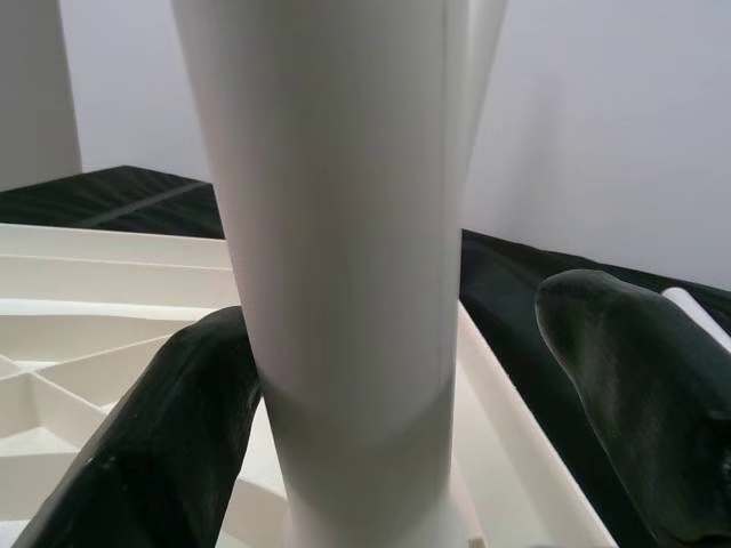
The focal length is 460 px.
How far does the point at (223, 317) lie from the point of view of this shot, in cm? 8.1 cm
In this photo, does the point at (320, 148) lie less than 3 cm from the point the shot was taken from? No
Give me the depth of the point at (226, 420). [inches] 2.8 in
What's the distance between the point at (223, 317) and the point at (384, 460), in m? 0.037 m
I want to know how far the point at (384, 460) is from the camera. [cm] 7.6 cm
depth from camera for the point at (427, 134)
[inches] 2.2 in
